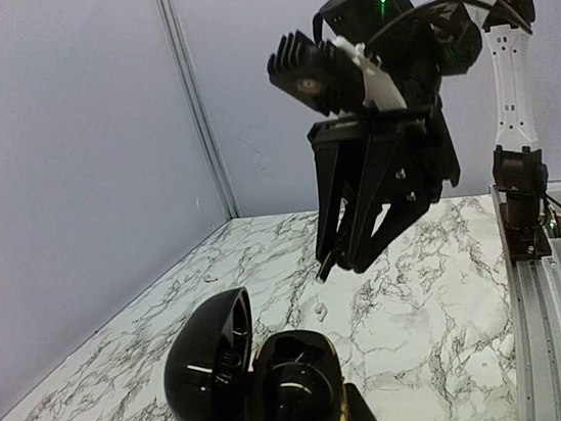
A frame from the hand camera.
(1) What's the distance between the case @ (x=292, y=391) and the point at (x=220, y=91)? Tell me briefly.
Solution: Straight line: 93.9 cm.
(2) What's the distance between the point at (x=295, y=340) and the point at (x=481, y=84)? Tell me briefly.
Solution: Straight line: 72.8 cm.
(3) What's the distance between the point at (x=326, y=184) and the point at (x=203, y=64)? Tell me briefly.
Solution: Straight line: 83.3 cm.
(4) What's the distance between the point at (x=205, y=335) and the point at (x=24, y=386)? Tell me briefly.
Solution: Straight line: 67.7 cm.
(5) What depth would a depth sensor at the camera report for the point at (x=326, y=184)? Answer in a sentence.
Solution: It's 21.3 cm away.
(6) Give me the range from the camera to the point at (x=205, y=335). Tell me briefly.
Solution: 8.0 cm.
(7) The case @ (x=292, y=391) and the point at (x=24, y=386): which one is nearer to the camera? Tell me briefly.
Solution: Going with the case @ (x=292, y=391).
